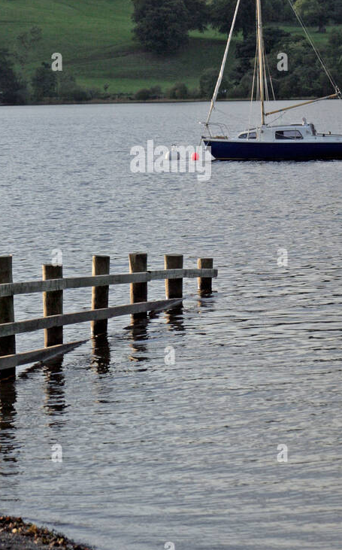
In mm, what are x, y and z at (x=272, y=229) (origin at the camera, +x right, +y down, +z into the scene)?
(3898, -1761, 43797)

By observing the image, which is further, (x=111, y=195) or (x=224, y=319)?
(x=111, y=195)

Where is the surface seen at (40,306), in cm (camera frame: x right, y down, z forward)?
(-325, 78, 2850)

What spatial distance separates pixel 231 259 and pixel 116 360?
13.7 m

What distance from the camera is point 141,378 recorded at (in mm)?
21088

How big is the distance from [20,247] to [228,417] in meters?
20.8

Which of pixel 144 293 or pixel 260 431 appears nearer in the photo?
pixel 260 431

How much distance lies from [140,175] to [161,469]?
56378mm

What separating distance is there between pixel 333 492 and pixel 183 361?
7.92 metres

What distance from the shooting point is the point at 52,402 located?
1959 centimetres

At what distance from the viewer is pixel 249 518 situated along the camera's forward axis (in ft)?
45.3

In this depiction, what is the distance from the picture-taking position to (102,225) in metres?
44.6

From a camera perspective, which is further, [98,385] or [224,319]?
[224,319]

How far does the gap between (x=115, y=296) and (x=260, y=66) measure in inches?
1730

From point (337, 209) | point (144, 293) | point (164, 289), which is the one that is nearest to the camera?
point (144, 293)

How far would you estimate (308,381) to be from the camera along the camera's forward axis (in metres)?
20.4

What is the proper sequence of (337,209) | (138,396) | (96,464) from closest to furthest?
(96,464) → (138,396) → (337,209)

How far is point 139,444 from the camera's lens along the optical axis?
1693 centimetres

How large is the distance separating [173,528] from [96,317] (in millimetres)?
10164

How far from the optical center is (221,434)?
17.3 meters

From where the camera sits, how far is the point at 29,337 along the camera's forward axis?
24.7 metres

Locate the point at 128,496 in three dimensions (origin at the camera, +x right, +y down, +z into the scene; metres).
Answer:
(-0.53, 2.78, 14.63)

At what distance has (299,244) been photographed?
129 ft
